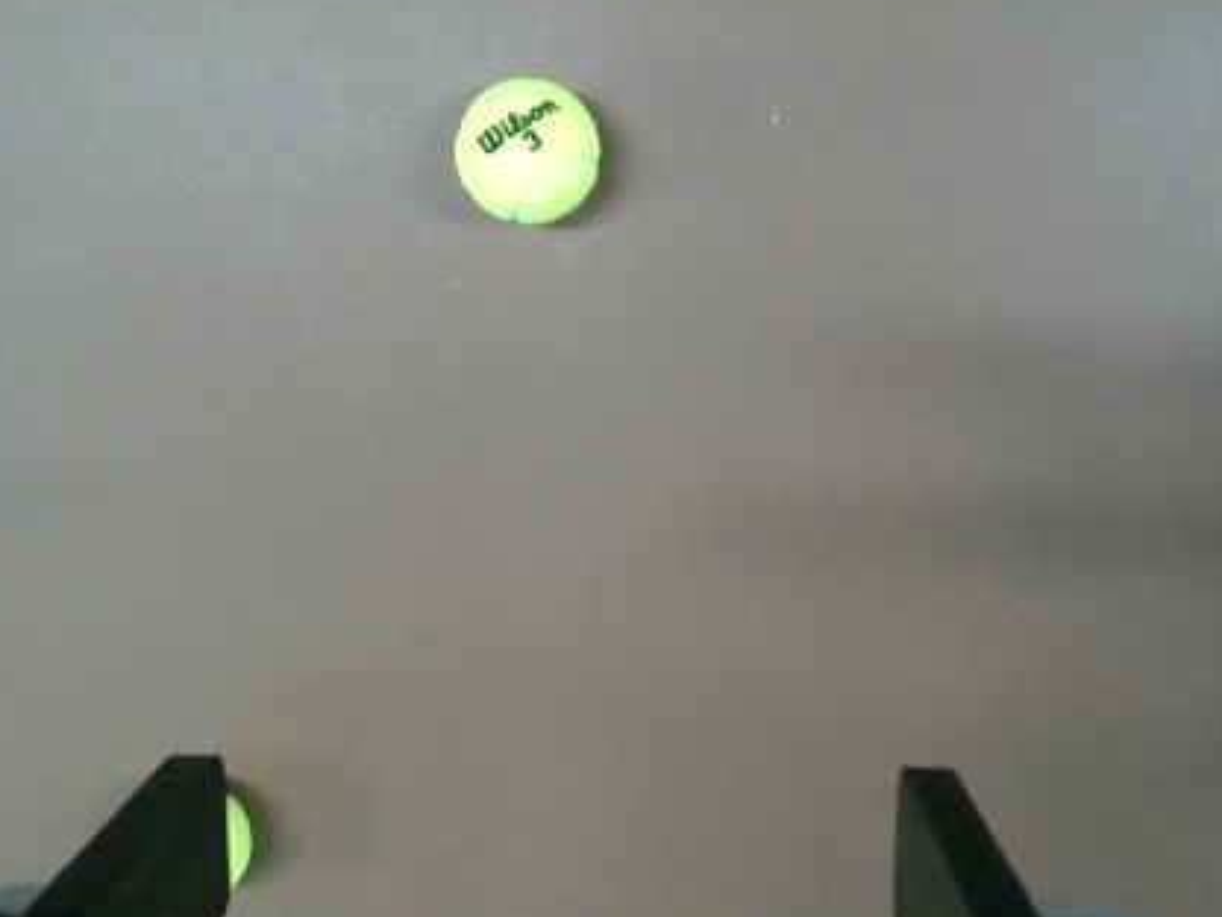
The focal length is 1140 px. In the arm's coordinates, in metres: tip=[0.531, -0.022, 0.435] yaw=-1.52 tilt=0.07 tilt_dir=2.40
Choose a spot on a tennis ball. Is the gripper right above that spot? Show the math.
Tennis ball: at (530, 136)
Where the gripper would land: (654, 406)
Error right in the picture ≈ -0.052 m
Error up in the picture ≈ 0.134 m
Picture right, in the arm's axes = (cos(yaw), sin(yaw)) = (cos(-1.52), sin(-1.52)) = (0.051, -0.999)
Picture up, in the arm's axes = (-sin(yaw), cos(yaw)) = (0.999, 0.051)
Move = error right × picture right + error up × picture up = -0.052 × (0.051, -0.999) + 0.134 × (0.999, 0.051) = (0.131, 0.059) m
Target = tip + move = (0.531, -0.022) + (0.131, 0.059) = (0.662, 0.037) m
Length of the move = √(0.131² + 0.059²) = 0.144 m
Lined up (within 0.02 m)? 0.144 ≥ 0.02, so no
